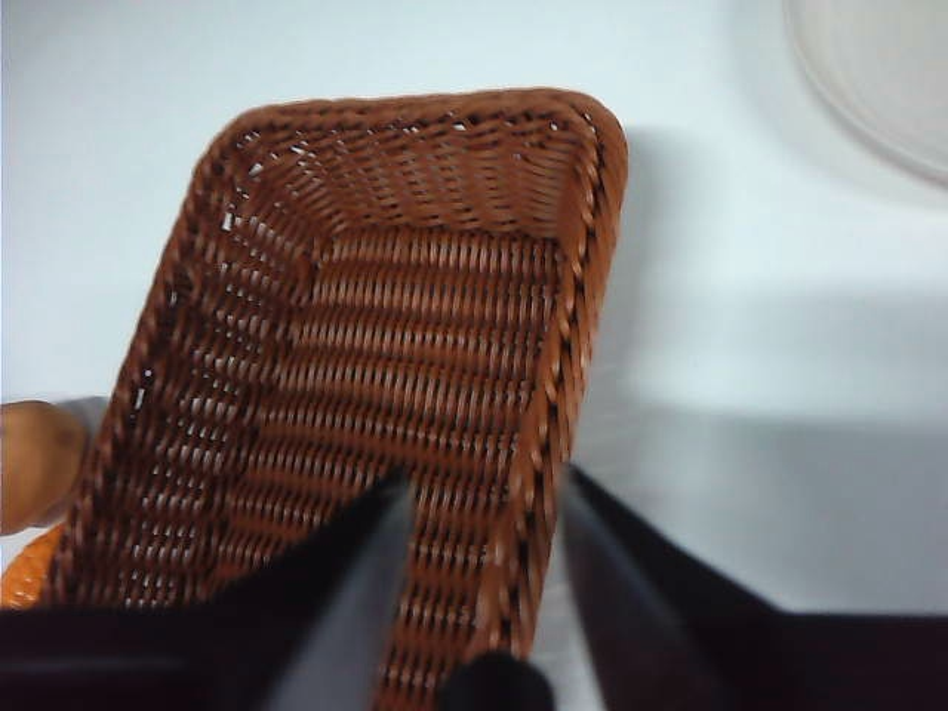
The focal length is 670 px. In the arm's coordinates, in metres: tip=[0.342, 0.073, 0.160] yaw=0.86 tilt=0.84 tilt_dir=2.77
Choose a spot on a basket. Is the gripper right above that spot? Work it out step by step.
Basket: pixel (371, 311)
Spot straight below the gripper: (610, 557)
Error right in the image ≈ -0.102 m
Error up in the image ≈ 0.112 m
Image right, in the arm's axes = (cos(yaw), sin(yaw)) = (cos(0.86), sin(0.86)) = (0.652, 0.758)
Image up, in the arm's axes = (-sin(yaw), cos(yaw)) = (-0.758, 0.652)
Move = error right · image right + error up · image up = -0.102 · (0.652, 0.758) + 0.112 · (-0.758, 0.652) = (-0.151, -0.004) m
Target = tip + move = (0.342, 0.073) + (-0.151, -0.004) = (0.191, 0.069) m
Length of the move = √((-0.151)² + (-0.004)²) = 0.151 m
Lined up (within 0.02 m)? 0.151 ≥ 0.02, so no
